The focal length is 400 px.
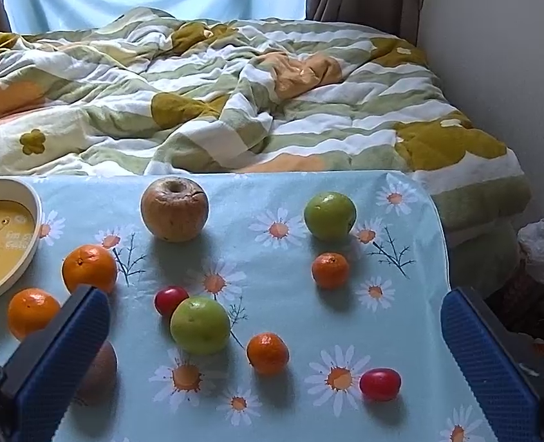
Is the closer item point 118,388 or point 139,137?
point 118,388

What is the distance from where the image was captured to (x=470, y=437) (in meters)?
0.280

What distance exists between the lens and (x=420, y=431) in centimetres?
29.3

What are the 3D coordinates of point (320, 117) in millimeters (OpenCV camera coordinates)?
(118, -248, 922)

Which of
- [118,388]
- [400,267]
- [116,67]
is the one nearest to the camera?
[118,388]

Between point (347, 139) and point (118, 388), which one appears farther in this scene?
point (347, 139)

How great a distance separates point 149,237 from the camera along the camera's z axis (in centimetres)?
43.5

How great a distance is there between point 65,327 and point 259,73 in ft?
3.022

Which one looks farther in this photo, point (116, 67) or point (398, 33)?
point (398, 33)

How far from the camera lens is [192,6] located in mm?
1444

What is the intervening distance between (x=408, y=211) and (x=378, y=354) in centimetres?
19.0

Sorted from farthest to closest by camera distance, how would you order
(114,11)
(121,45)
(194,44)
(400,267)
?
(114,11) → (194,44) → (121,45) → (400,267)

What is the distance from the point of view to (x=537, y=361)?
0.074m

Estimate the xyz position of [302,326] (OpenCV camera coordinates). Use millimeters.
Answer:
(29, 101, 369)

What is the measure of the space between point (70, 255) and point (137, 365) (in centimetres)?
12.8

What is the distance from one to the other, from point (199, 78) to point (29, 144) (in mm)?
493

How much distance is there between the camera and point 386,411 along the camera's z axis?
1.014 ft

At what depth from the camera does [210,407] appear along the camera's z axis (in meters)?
0.312

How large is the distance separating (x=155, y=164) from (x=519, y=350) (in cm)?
66.1

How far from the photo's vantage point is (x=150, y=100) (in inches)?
33.57

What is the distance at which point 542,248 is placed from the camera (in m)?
0.748

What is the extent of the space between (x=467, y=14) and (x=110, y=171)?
1108 millimetres

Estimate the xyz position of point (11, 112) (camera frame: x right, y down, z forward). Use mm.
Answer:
(-688, -268, 849)
